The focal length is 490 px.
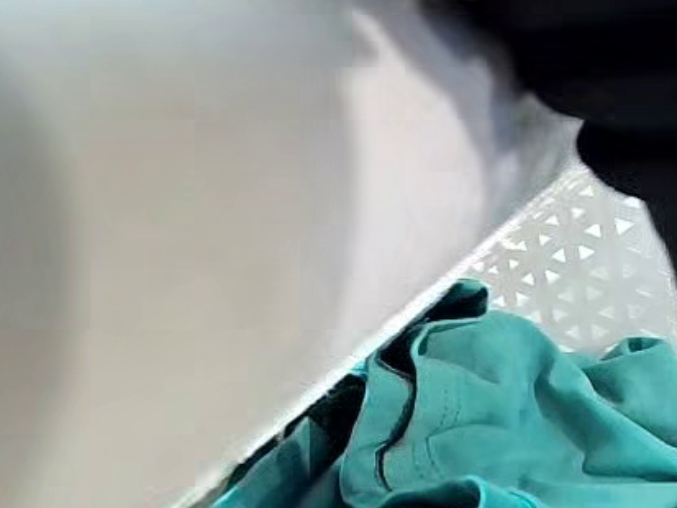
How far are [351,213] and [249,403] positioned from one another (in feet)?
0.08

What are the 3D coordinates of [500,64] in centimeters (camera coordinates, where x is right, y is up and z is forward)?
(2.0, 2.4, 5.8)

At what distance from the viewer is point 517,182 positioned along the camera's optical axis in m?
0.08

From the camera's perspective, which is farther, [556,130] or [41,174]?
[556,130]

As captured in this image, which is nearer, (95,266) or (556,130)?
(95,266)

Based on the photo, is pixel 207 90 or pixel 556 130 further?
pixel 556 130

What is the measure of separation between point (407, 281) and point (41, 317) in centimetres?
4.3

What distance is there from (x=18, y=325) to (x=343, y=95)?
0.04m

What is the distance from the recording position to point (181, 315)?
0.05 m

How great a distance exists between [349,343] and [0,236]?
4.1cm

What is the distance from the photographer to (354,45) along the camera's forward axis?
52 millimetres

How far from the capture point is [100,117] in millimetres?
44

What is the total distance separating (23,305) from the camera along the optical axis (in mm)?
43

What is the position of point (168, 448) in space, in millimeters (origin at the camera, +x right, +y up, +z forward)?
(-17, -20, 57)

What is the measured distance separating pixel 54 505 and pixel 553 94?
0.222ft

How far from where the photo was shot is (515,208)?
80 millimetres

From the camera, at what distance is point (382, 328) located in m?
0.07

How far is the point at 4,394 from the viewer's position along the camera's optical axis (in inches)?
1.74

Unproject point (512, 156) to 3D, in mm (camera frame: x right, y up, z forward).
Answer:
(26, 15, 72)

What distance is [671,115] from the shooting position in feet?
0.15
